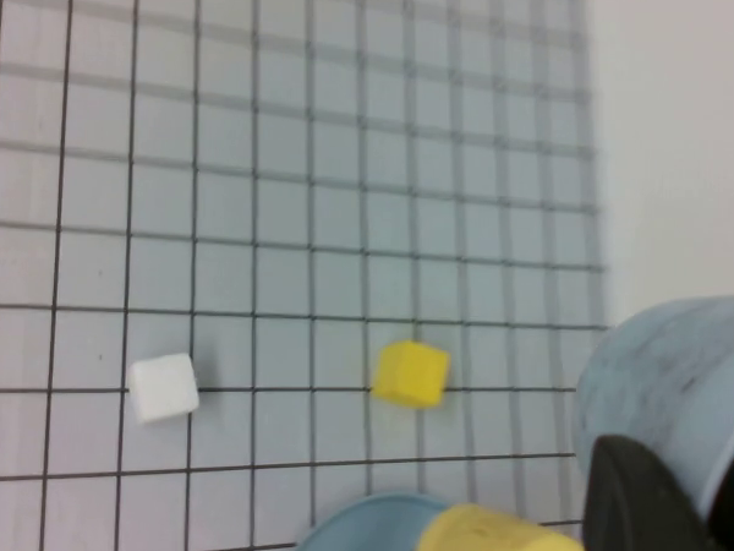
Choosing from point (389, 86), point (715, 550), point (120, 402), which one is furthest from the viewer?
point (389, 86)

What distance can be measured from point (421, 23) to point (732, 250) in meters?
0.299

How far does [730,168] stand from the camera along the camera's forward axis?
511 millimetres

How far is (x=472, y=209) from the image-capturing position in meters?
0.601

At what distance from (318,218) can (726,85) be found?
296 millimetres

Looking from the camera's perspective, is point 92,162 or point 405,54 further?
point 405,54

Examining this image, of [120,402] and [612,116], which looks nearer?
[120,402]

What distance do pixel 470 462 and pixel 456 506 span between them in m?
0.045

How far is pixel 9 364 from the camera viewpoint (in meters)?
0.432

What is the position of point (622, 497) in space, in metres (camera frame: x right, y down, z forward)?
(0.032, 0.028, 0.095)

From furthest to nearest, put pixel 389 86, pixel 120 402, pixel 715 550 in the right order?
pixel 389 86 > pixel 120 402 > pixel 715 550

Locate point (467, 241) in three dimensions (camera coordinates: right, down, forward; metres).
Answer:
(0.080, -0.027, 0.592)

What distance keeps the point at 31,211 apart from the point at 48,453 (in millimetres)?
148

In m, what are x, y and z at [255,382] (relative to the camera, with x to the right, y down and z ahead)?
(-0.075, 0.072, 0.493)

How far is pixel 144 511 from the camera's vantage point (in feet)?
1.460

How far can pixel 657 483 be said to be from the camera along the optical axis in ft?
0.317

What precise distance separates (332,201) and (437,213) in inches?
3.53

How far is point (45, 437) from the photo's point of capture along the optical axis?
432 millimetres

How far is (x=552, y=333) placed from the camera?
607mm

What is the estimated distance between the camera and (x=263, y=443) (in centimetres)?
48.6

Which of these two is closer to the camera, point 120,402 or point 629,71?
point 120,402

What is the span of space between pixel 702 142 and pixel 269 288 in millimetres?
323

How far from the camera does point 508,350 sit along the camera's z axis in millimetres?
586
